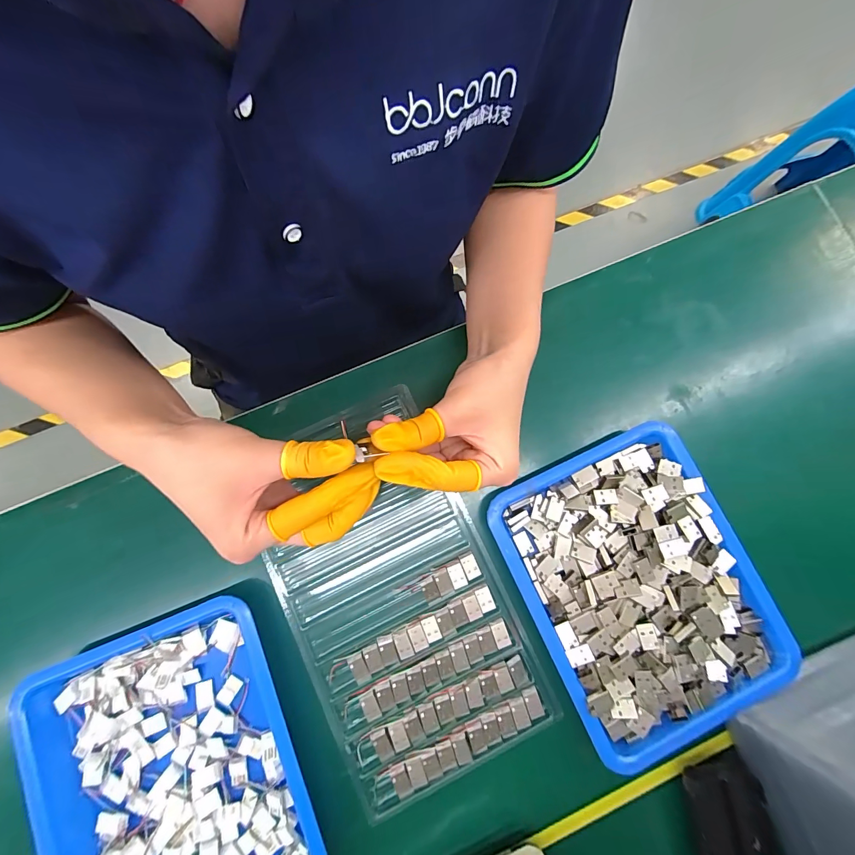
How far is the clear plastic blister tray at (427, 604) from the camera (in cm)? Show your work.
Endpoints: (311, 424), (466, 770)
Actual span: about 30.8 cm
Span in pixels = sqrt((466 - 311)^2 + (770 - 424)^2) = 379 px
Focal length: about 380 px
Distance from the camera = focal length * actual span / span in pixels = 380 * 30.8 / 379 = 30.9 cm
